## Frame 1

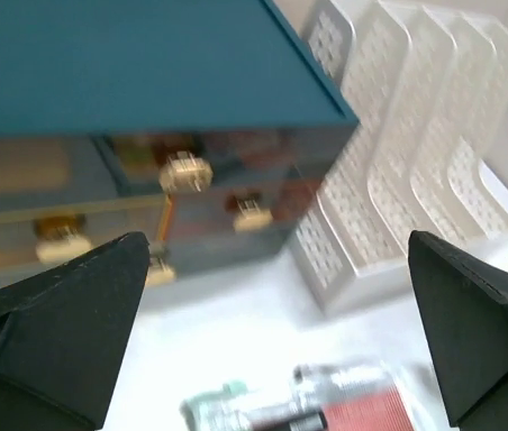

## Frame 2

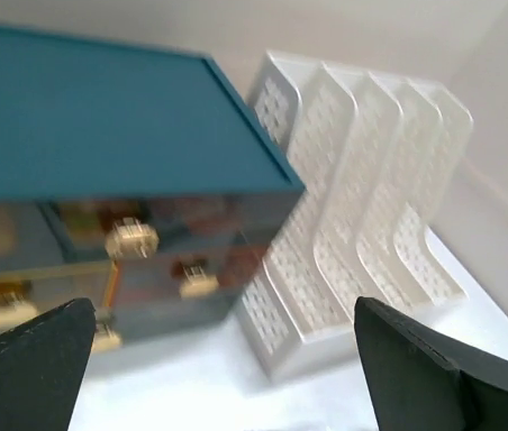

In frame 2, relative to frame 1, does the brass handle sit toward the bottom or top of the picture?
bottom
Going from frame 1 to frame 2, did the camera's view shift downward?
no
